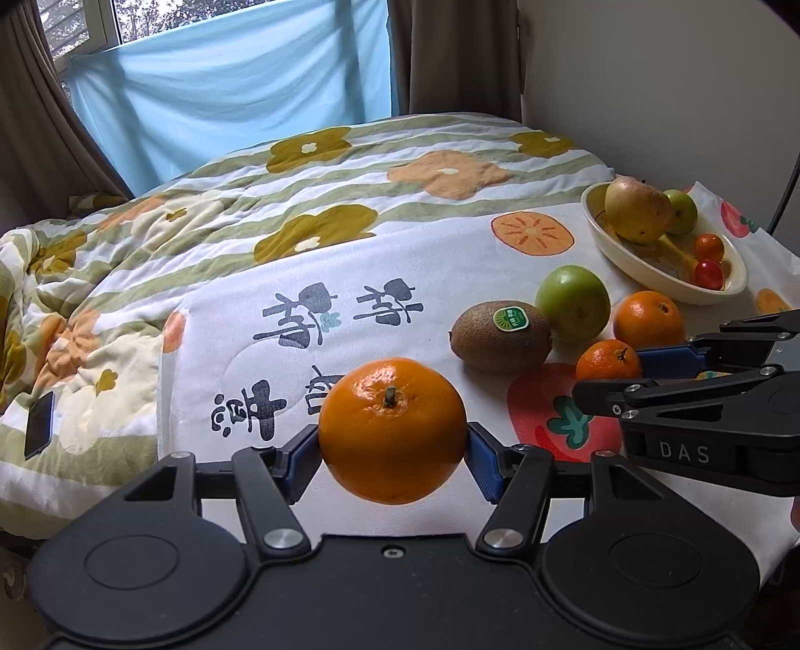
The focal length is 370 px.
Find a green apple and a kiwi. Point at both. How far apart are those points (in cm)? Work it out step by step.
Green apple: at (573, 296), depth ≈ 22.1 cm
Kiwi: at (490, 337), depth ≈ 21.8 cm
Offset in the image plane ≈ 6.5 cm
Depth offset = 22.1 - 21.8 = 0.3 cm
Straight-line distance = sqrt(offset in the image plane^2 + depth offset^2) = sqrt(6.5^2 + 0.3^2) = 6.5 cm
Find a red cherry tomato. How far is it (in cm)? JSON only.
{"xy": [709, 276], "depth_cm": 25.4}
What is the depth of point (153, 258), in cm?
73.9
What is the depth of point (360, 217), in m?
0.71
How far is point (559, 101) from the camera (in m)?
1.07
